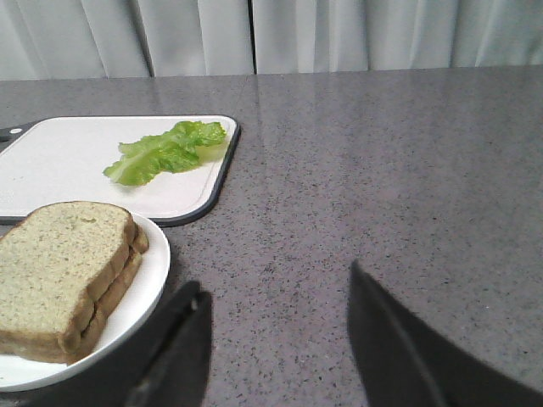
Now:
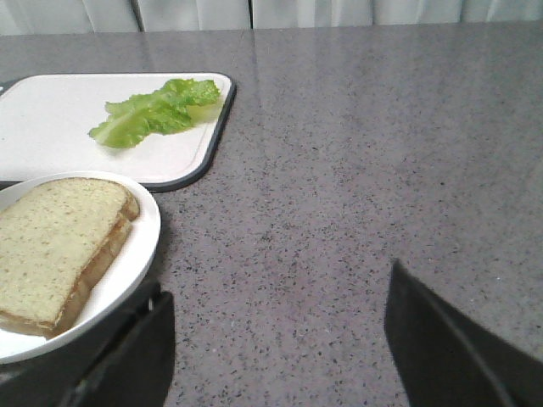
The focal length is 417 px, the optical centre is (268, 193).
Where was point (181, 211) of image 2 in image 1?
[190, 244]
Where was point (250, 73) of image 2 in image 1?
[254, 115]
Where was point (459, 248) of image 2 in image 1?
[450, 279]
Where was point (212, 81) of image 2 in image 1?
[218, 123]
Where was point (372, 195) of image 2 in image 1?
[368, 229]
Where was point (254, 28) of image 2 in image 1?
[257, 73]
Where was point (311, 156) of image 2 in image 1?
[311, 192]
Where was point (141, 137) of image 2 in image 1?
[152, 175]
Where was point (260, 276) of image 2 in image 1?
[264, 306]
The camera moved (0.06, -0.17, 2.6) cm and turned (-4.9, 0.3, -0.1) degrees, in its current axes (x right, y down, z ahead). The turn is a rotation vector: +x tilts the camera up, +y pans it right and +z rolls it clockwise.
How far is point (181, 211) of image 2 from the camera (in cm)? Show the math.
Same point in image 1: (190, 244)
Lens distortion: small
Corrected for the turn = (190, 244) rotated by (4.9, -0.3, 0.1) degrees = (188, 208)
Disparity in x = 188 - 181 = 7 px, too small to triangulate
Depth ≈ 36.8 cm
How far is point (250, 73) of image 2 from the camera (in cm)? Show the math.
Same point in image 1: (254, 115)
Lens distortion: small
Corrected for the turn = (254, 115) rotated by (4.9, -0.3, 0.1) degrees = (252, 77)
Disparity in y = 77 - 73 = 4 px, too small to triangulate
Depth ≈ 57.5 cm
